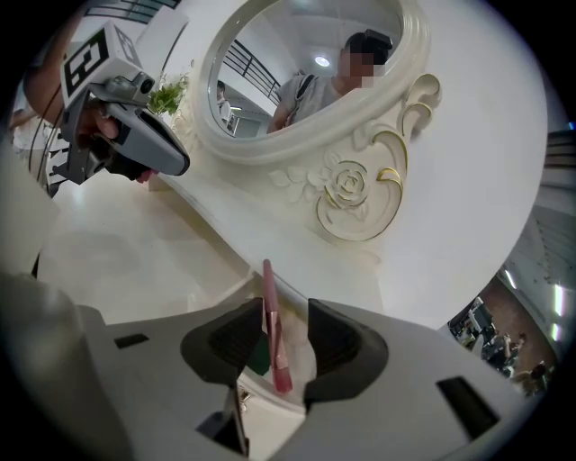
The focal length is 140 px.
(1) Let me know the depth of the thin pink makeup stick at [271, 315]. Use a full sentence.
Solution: From where the picture was taken, the thin pink makeup stick at [271, 315] is about 0.104 metres away.
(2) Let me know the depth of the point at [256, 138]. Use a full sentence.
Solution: From where the picture was taken, the point at [256, 138] is about 0.214 metres away.
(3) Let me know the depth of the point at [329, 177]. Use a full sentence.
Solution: From where the picture was taken, the point at [329, 177] is about 0.191 metres away.
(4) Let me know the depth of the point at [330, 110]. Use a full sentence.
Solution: From where the picture was taken, the point at [330, 110] is about 0.150 metres away.
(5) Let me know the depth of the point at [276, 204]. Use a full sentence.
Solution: From where the picture was taken, the point at [276, 204] is about 0.251 metres away.
